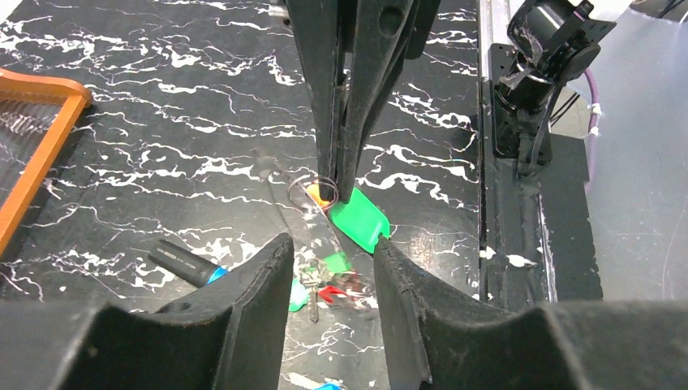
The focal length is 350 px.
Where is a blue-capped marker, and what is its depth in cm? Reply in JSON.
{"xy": [170, 256], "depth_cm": 34.8}
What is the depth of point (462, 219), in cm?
39.1
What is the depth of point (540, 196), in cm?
40.5
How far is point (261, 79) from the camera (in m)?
0.476
